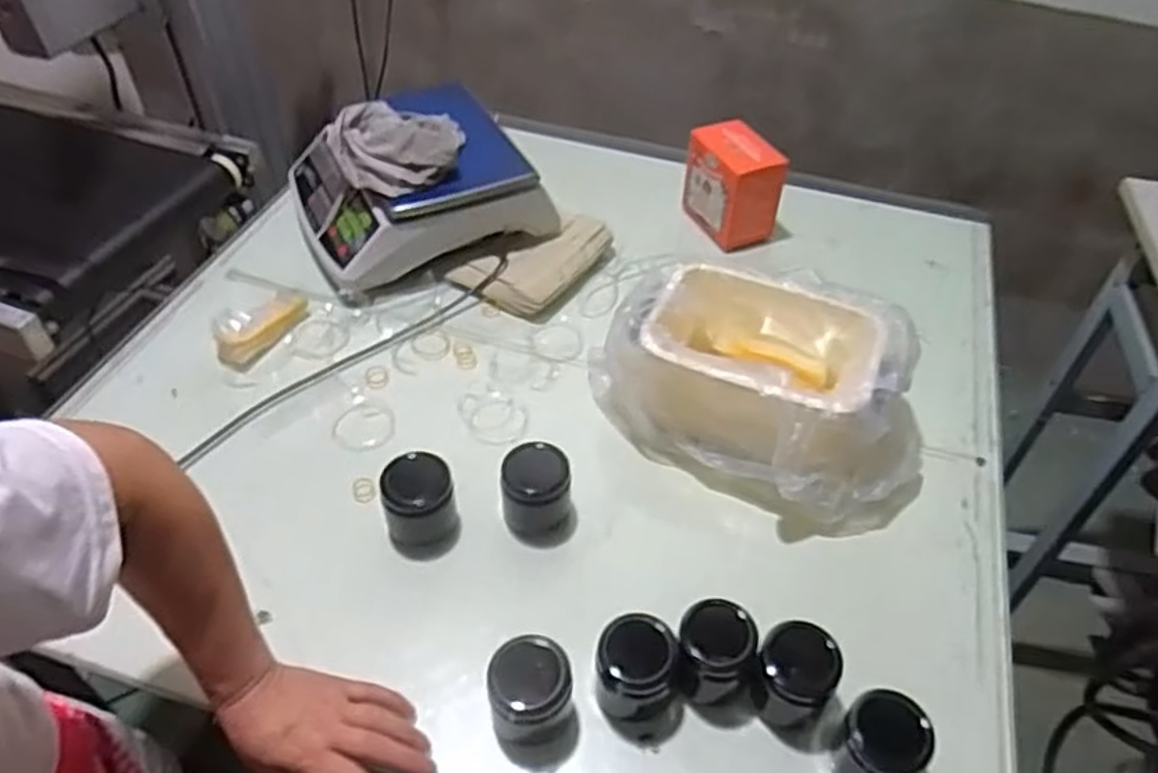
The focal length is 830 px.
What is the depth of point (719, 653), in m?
0.662
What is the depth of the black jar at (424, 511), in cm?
79.1
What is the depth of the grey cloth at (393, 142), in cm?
102.3
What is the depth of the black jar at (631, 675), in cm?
68.5
